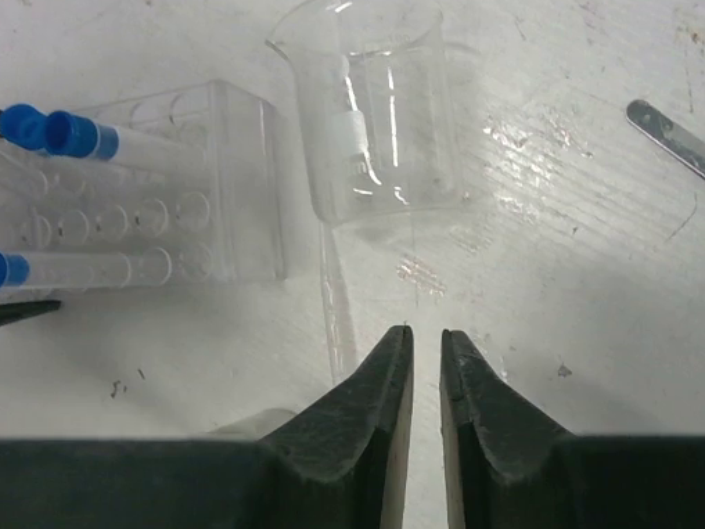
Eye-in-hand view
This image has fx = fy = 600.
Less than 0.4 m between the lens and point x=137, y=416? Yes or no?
yes
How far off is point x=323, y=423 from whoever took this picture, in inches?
3.4 in
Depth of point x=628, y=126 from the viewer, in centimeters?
20.4 cm
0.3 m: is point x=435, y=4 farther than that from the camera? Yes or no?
no
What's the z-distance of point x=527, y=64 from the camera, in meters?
0.219 m
